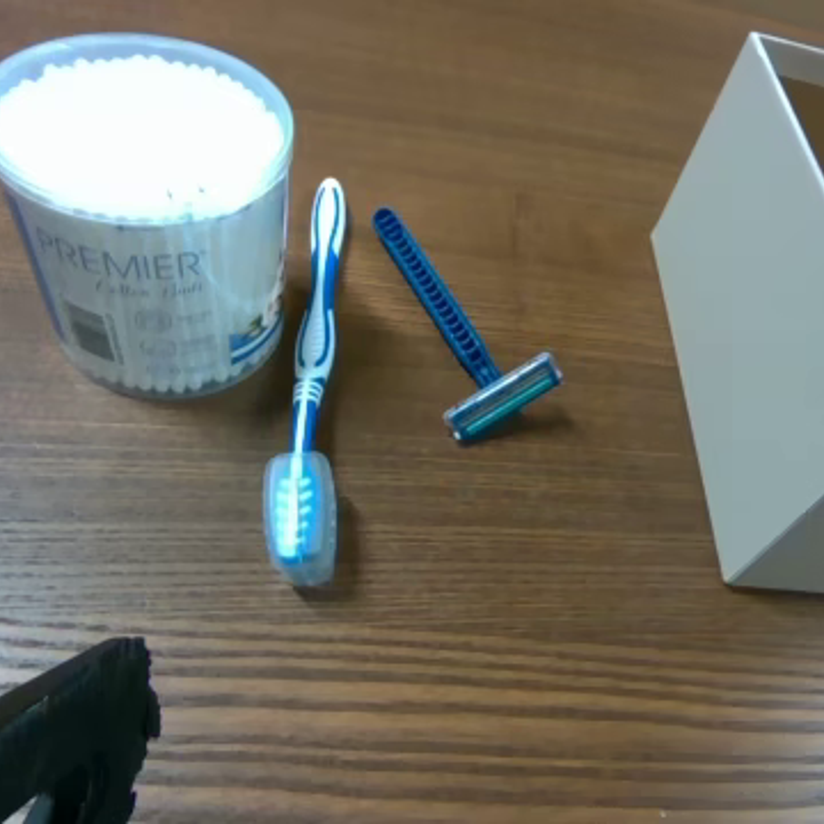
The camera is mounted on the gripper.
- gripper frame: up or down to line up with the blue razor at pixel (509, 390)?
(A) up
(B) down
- B
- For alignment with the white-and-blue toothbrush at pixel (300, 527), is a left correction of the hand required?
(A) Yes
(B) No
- A
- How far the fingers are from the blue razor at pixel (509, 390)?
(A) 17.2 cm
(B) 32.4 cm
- A
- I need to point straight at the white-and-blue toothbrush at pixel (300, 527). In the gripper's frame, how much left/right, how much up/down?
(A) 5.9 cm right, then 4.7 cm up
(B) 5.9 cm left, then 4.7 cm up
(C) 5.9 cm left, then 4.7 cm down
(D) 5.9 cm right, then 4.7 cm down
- C
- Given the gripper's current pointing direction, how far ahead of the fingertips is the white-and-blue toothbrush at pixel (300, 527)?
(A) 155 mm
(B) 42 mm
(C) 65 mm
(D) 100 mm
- D
